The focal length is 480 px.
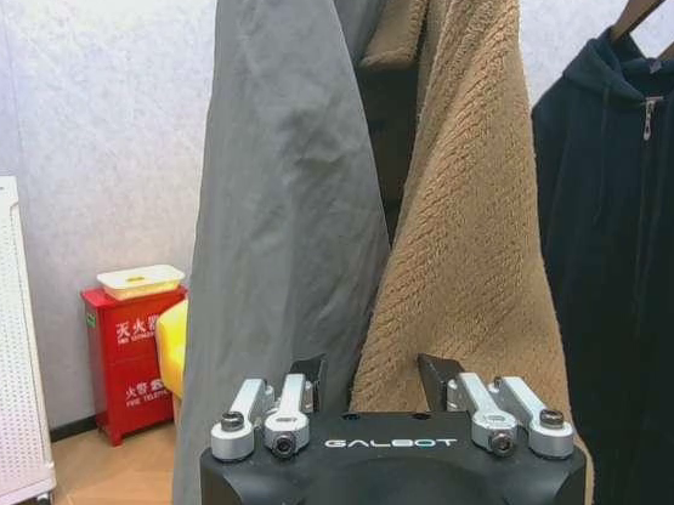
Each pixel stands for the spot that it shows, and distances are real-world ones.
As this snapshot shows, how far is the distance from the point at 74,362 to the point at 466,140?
210.6cm

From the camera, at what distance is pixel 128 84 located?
1.909 meters

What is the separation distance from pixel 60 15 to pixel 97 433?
1.615 meters

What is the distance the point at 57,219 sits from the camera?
1.806 m

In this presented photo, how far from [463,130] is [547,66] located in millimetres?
1888

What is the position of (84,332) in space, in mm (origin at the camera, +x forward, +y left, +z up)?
(1922, 1006, -318)

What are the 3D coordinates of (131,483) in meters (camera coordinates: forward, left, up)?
(1.706, 0.734, -0.829)

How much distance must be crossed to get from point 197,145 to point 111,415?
116.5 centimetres

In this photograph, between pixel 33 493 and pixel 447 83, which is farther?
pixel 33 493

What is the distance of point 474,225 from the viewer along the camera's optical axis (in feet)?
0.589

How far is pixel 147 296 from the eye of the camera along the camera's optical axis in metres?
1.866

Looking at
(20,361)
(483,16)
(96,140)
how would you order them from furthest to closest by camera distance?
(96,140), (20,361), (483,16)

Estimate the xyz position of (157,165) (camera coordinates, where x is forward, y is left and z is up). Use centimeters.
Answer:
(203.2, 75.2, 36.4)

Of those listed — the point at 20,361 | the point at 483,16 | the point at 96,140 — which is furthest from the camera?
the point at 96,140

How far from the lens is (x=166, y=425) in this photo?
203.4 cm

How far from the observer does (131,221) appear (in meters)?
1.986

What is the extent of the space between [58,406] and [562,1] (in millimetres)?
2456

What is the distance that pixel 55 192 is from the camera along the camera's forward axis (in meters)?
1.789

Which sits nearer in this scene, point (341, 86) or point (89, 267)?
point (341, 86)

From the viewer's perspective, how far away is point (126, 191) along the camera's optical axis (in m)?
1.960

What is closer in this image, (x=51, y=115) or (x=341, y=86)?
(x=341, y=86)

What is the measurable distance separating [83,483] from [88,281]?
74.6 centimetres

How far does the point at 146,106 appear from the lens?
6.464 feet
